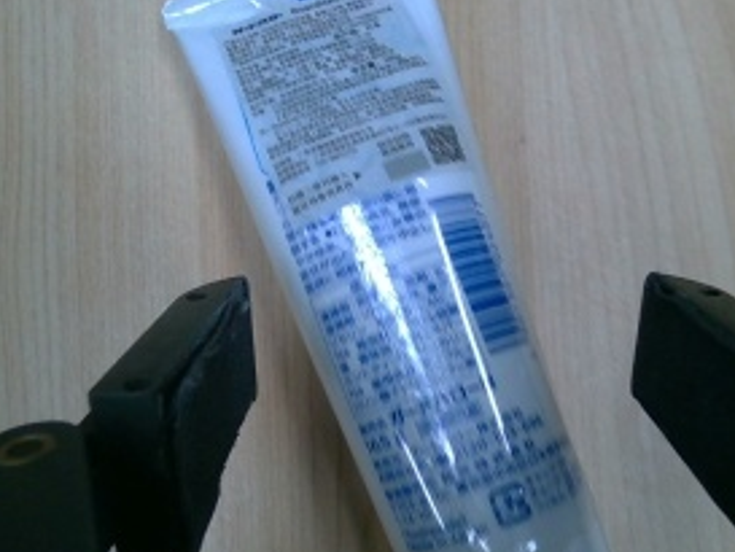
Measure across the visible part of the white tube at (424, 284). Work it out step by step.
True span ≈ 4.1 cm
Edge pixels: (299, 323), (505, 260)
Span in the image = √((505 - 299)² + (323 - 260)²) = 215 px
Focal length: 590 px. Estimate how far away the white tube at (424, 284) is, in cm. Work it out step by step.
Distance from the camera = focal length · true span / span in the image = 590 · 4.1 / 215 = 11.3 cm
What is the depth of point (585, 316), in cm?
14.2
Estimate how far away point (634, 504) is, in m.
0.141
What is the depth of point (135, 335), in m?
0.132
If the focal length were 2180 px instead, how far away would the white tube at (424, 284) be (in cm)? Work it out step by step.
Distance from the camera = focal length · true span / span in the image = 2180 · 4.1 / 215 = 41.6 cm
